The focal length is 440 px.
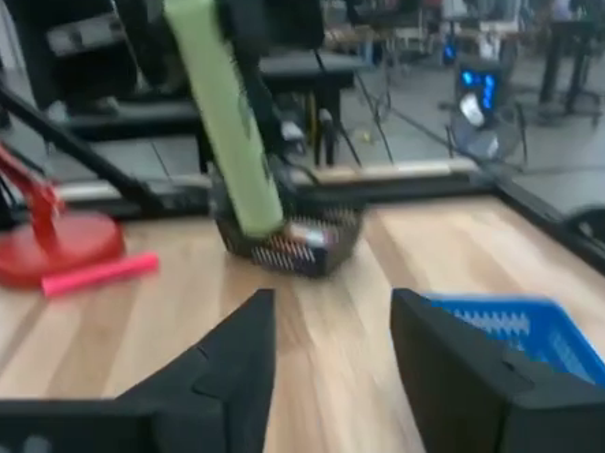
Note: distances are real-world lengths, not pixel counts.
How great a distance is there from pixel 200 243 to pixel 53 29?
0.370m

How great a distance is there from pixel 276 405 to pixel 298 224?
10.63 inches

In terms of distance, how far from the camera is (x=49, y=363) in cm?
36.6

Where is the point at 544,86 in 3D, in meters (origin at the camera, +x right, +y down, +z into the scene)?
(2.394, -1.387, 4.432)

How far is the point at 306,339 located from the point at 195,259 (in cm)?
19.3

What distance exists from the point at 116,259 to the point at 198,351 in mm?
493

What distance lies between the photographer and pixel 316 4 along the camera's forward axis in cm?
19.4

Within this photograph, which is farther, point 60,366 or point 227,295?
point 227,295

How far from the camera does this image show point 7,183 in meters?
0.597

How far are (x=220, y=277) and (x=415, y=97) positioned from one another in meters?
4.363

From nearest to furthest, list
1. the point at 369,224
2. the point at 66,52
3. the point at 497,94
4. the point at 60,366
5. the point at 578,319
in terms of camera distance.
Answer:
the point at 66,52
the point at 60,366
the point at 578,319
the point at 369,224
the point at 497,94

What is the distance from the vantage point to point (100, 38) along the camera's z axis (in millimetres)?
210

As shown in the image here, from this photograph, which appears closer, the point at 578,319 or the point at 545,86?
the point at 578,319

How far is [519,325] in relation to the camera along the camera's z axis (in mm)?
351

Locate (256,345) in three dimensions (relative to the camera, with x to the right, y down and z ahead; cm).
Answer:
(-0.8, 2.0, 7.6)

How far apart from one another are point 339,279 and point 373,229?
0.129m

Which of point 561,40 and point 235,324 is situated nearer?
point 235,324

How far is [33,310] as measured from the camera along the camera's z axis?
434 millimetres

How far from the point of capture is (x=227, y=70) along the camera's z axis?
0.146m

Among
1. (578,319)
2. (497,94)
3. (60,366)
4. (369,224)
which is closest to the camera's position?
(60,366)

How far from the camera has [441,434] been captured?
0.079 meters

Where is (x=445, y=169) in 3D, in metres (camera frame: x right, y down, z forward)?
(0.238, -0.094, 0.743)

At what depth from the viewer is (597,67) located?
4.513 meters
